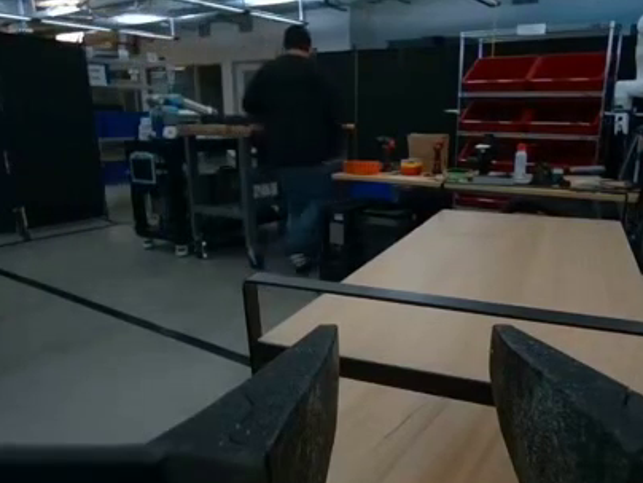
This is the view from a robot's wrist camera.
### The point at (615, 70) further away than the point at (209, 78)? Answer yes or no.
no

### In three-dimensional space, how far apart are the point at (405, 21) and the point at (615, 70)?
It's about 2.76 m.

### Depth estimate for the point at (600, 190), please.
2.89 m, roughly.

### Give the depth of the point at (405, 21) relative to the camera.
The point at (405, 21) sits about 5.52 m away.

